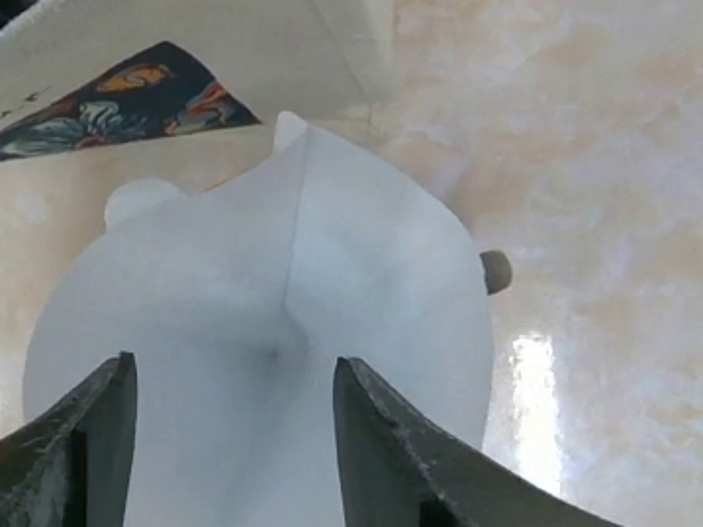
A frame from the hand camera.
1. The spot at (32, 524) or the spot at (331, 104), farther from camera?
The spot at (331, 104)
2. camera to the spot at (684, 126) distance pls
14.1 inches
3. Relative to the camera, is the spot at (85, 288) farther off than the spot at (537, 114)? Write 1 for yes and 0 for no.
0
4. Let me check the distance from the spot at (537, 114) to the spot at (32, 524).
12.7 inches
